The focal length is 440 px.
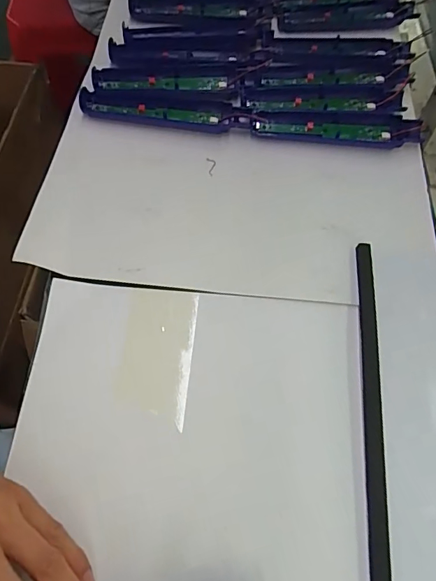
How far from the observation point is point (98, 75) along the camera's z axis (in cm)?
47.3

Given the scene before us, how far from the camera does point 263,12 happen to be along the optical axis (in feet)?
1.80

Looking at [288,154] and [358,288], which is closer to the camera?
[358,288]

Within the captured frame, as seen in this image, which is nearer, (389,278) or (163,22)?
(389,278)

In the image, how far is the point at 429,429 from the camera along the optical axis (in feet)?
1.09

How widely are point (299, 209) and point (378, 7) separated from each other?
14.04 inches

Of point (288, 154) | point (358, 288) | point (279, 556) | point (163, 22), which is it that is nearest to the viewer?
point (279, 556)

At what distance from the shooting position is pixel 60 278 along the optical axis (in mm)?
366

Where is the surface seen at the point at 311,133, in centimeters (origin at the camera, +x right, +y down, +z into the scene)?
(9.7, -16.5, 45.9)

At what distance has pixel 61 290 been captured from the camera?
365 millimetres

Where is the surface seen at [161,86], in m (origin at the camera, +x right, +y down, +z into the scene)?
(-0.061, -0.222, 0.478)

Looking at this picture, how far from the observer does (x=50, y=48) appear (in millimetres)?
1075

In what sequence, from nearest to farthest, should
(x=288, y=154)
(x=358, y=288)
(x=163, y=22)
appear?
(x=358, y=288) < (x=288, y=154) < (x=163, y=22)

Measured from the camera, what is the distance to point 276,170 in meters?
0.44

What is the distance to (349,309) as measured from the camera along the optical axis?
1.226ft

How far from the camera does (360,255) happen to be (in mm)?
393

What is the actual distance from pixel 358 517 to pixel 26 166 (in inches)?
27.12

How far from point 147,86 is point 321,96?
0.625 feet

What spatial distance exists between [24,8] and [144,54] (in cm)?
75.4

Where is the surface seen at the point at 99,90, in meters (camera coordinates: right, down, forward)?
(-0.126, -0.213, 0.468)

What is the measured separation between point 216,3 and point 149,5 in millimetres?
84

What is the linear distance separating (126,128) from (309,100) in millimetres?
203

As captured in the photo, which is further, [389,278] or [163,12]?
[163,12]
